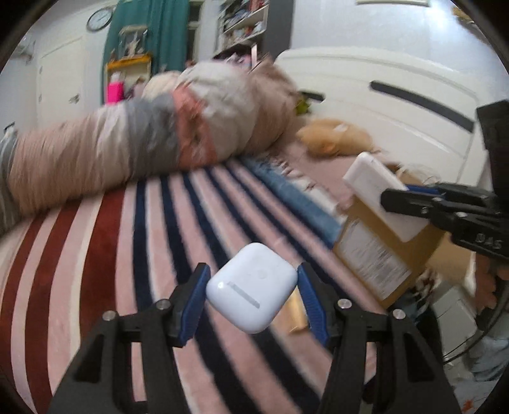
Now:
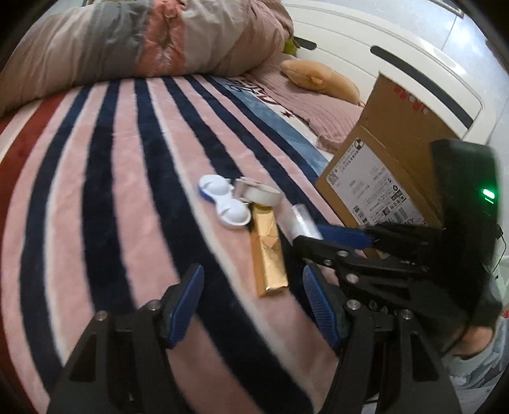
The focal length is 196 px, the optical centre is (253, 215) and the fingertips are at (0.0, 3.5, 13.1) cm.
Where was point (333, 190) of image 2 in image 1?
[344, 255]
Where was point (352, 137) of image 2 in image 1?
[352, 213]
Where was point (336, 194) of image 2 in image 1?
[346, 257]
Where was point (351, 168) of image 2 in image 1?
[353, 239]
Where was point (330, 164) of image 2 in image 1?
[341, 232]
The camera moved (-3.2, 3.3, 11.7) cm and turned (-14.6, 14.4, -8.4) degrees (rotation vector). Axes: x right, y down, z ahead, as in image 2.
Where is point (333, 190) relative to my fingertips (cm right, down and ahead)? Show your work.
In image 1: (344, 255)
Lens distortion: too large to triangulate
Estimated depth ≈ 23.8 cm
Right of the camera ≈ 10.3 cm
Down from the camera ≈ -3.3 cm
From the fingertips = (right, down, depth) − fingertips = (10.3, -3.3, 23.8) − (0.0, 3.5, 13.1) = (10.3, -6.8, 10.7) cm
Between the fingers? no
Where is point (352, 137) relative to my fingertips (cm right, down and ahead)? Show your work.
In image 1: (352, 213)
Lens distortion: too large to triangulate
Estimated depth ≈ 19.1 cm
Right of the camera ≈ 11.4 cm
Down from the camera ≈ -9.0 cm
From the fingertips = (right, down, depth) − fingertips = (11.4, -9.0, 19.1) − (0.0, 3.5, 13.1) = (11.4, -12.5, 6.0) cm
Between the fingers? no
